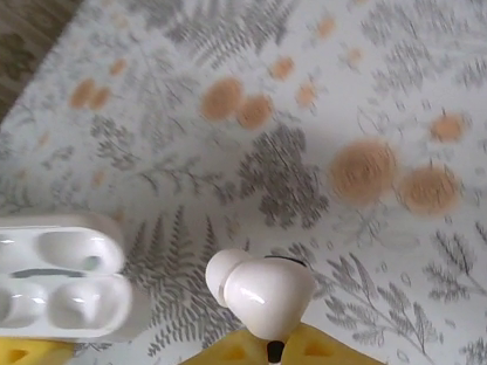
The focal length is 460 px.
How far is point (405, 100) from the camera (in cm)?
27.4
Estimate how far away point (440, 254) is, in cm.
22.6
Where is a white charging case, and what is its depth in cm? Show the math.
Pixel: (54, 284)
Endpoints: (46, 216), (52, 339)
Apparent span = sqrt((52 - 46)**2 + (339 - 216)**2) = 123 px
Physical span ~ 4.0 cm
Distance from the camera = focal length * physical span / apparent span = 460 * 4.0 / 123 = 15.0 cm
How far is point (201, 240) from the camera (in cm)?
31.5
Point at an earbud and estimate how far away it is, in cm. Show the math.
Pixel: (267, 291)
Endpoints: (240, 319), (271, 257)
Apparent span = sqrt((271 - 240)**2 + (319 - 257)**2) = 69 px
Physical span ~ 1.3 cm
Distance from the camera = focal length * physical span / apparent span = 460 * 1.3 / 69 = 8.7 cm
